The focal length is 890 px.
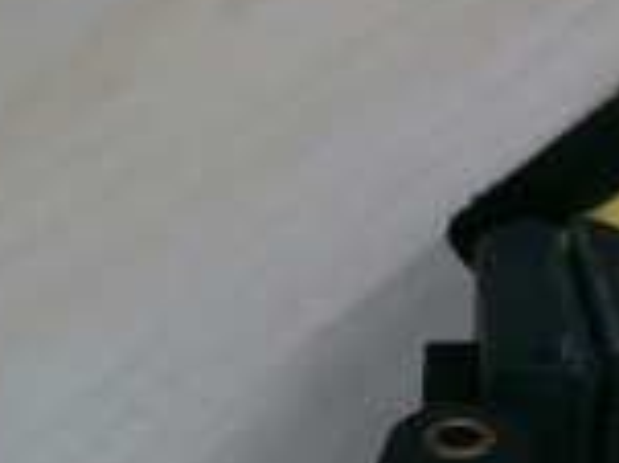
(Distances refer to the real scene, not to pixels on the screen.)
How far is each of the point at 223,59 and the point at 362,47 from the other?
0.099 ft

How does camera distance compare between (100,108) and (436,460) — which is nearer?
(436,460)

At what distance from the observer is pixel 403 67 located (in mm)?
190

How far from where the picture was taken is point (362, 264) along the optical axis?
170 millimetres

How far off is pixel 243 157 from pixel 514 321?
0.364 feet

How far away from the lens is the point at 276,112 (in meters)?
0.190

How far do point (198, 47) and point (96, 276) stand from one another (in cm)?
5.6

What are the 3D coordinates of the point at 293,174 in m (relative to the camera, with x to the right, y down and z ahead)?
(-0.002, -0.011, 0.182)

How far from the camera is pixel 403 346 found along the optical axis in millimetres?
161

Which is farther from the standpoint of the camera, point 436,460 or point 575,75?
point 575,75

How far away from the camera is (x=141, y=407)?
6.48 inches

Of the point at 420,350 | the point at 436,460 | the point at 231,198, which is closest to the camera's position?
the point at 436,460

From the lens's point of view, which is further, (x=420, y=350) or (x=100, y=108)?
(x=100, y=108)

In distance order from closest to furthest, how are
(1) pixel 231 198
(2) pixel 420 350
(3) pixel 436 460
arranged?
(3) pixel 436 460 → (2) pixel 420 350 → (1) pixel 231 198

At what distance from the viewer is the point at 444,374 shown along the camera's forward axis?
0.086 m

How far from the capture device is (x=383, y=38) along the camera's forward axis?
195 millimetres

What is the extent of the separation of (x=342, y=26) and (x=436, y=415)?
0.139 meters

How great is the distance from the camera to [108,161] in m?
0.191

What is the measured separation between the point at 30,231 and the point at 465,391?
0.405 feet

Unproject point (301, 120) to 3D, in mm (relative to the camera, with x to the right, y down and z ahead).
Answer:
(-1, -23, 188)

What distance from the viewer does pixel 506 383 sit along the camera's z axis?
75 millimetres

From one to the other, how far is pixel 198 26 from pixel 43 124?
0.127 ft

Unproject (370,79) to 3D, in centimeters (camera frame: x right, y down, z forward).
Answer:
(1.4, -3.2, 19.0)
